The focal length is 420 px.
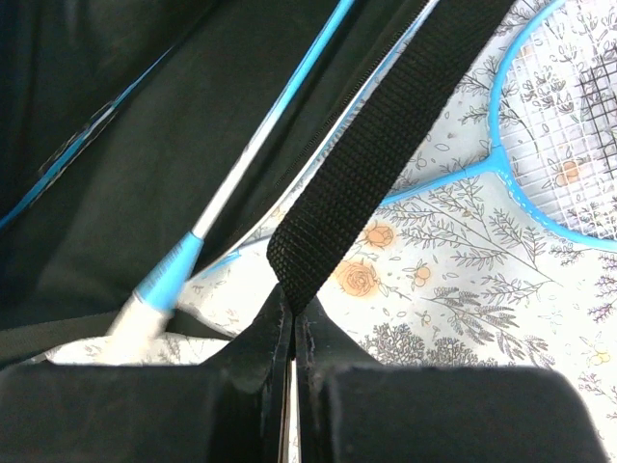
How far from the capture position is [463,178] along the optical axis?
0.320m

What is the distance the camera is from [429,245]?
0.329 m

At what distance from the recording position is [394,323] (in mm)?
337

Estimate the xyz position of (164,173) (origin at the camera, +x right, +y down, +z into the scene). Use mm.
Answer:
(-118, -48, 337)

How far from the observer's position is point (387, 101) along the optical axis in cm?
13.8

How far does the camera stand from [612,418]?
0.320 meters

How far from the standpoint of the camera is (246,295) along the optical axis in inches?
13.86

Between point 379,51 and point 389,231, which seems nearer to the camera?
point 379,51

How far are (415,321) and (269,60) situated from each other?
0.235m

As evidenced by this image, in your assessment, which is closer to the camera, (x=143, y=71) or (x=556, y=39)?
(x=556, y=39)

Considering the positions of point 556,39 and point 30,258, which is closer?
point 556,39

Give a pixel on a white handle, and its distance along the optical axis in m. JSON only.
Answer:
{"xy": [228, 184], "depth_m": 0.332}

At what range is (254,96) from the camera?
32.6cm

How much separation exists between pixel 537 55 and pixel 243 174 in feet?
0.772

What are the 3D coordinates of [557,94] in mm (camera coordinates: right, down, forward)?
(182, -100, 308)

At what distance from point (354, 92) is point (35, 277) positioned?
302mm

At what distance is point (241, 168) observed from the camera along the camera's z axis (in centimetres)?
33.0

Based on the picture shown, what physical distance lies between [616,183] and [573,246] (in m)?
0.053
